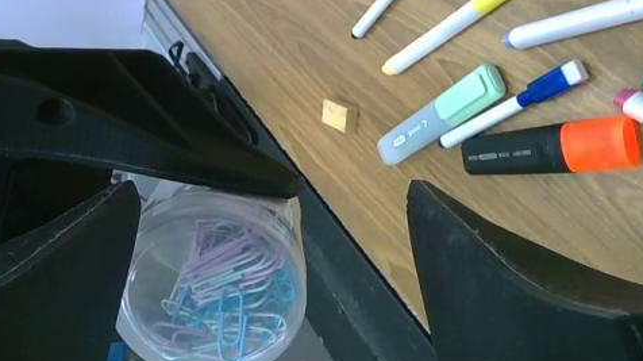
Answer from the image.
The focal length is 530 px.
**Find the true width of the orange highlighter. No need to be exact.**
Best guess: 25 mm.

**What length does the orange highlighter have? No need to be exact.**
I'd guess 103 mm.

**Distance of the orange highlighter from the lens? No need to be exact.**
Looks like 268 mm.

